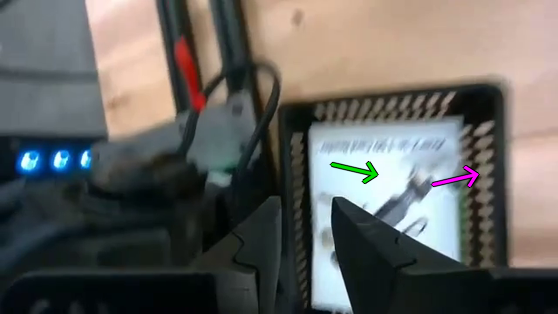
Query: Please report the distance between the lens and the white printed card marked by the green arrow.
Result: 8.1 inches.
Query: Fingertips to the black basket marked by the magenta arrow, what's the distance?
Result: 5.6 inches.
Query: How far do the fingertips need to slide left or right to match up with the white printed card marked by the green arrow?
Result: 2.3 inches to the right.
